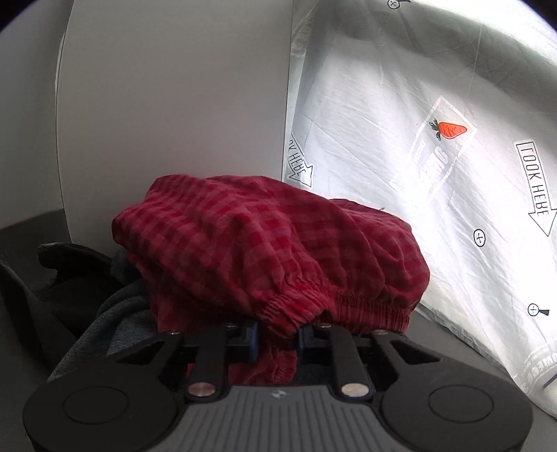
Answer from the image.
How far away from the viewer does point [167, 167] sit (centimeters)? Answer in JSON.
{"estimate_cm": 32.2}
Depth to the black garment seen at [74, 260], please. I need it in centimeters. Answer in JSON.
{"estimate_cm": 25.4}
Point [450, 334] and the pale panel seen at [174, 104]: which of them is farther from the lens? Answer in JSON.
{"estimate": "point [450, 334]"}
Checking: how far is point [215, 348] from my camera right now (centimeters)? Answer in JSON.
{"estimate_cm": 8.3}
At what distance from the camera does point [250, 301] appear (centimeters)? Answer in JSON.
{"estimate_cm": 14.1}
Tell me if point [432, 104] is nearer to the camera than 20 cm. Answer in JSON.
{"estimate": false}
